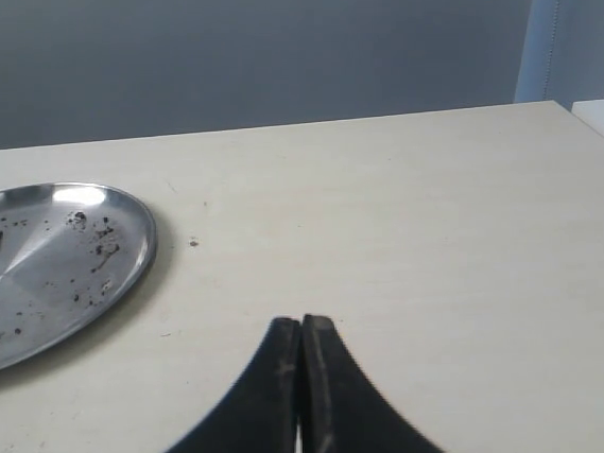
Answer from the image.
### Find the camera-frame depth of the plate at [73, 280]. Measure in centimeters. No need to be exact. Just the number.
44

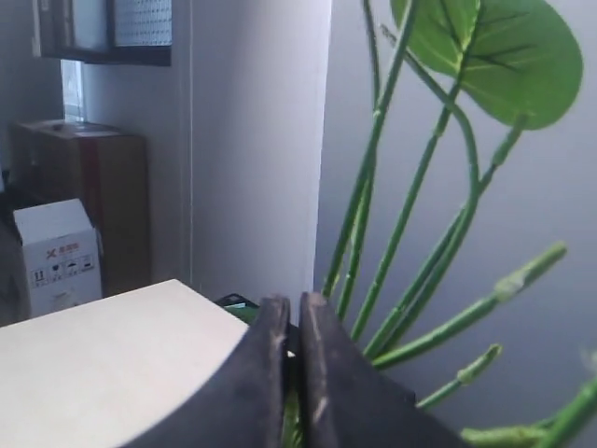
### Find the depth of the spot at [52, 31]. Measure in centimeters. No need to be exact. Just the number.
182

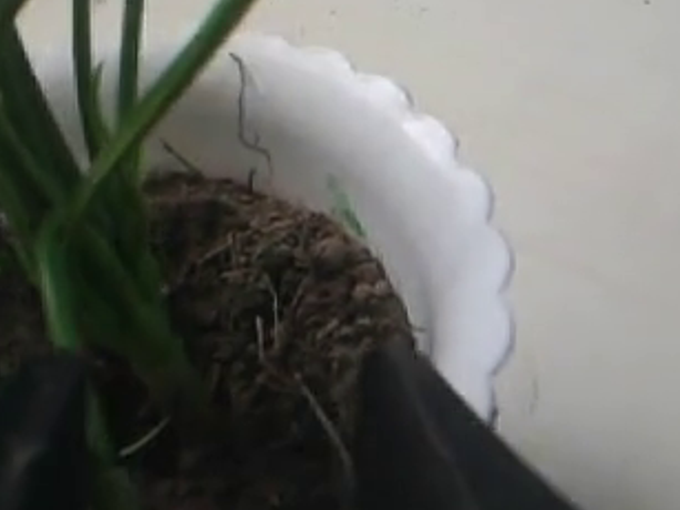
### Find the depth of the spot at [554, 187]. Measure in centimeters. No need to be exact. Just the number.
29

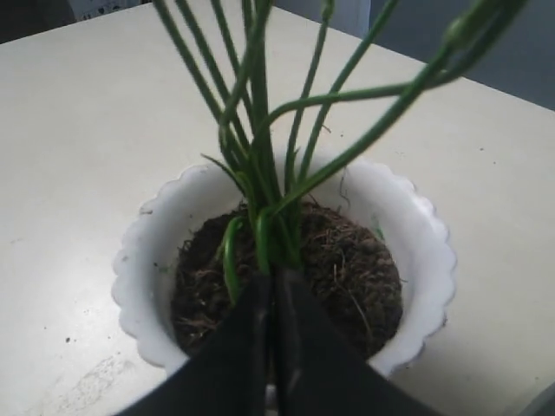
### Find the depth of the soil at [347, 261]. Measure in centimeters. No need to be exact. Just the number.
18

